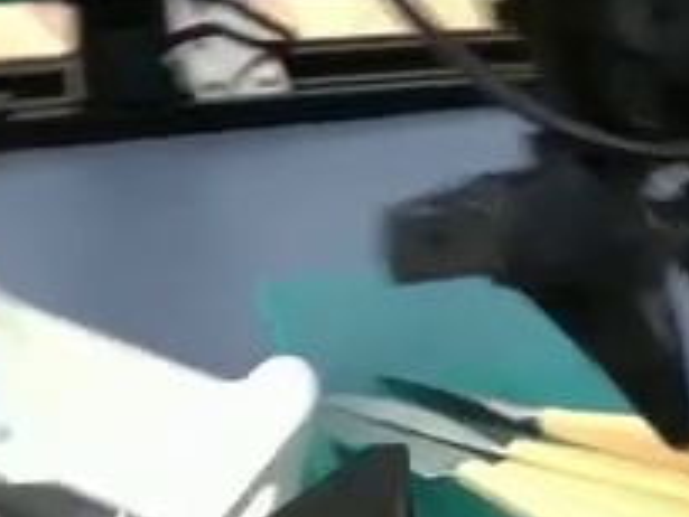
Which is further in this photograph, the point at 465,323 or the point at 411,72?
the point at 411,72

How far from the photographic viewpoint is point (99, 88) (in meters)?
0.639

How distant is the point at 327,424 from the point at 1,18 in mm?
427

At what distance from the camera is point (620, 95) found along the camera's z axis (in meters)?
0.300

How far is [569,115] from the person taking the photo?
0.312 metres

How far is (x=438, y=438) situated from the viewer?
422mm

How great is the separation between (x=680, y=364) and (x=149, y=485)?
8.45 inches

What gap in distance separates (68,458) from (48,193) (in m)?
0.220

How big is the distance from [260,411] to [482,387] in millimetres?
114

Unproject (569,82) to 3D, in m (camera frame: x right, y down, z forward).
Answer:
(0.065, -0.050, 0.309)

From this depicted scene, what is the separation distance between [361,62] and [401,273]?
44.2cm

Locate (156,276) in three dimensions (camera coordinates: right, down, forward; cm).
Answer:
(-8.8, 1.0, 55.6)

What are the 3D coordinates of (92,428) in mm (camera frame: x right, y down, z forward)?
(-93, 65, 433)

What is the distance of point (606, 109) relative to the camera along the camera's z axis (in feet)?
0.997

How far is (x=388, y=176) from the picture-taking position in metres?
0.633

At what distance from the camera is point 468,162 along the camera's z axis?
645 millimetres

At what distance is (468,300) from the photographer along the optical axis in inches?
19.06

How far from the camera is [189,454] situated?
42.0 cm

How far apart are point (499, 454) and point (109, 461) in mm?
148
